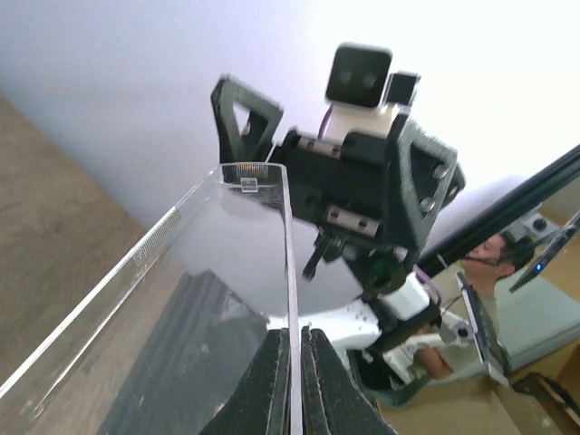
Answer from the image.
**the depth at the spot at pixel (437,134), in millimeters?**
Looks like 687 mm.

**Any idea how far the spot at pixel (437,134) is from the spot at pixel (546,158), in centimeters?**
About 23.6 cm.

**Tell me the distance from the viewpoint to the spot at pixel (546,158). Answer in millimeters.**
It's about 710 mm away.

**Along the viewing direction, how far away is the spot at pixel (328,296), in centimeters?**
It's 82.5 cm away.

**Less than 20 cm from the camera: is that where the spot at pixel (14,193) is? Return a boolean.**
False

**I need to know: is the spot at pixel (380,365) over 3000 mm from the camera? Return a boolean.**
False

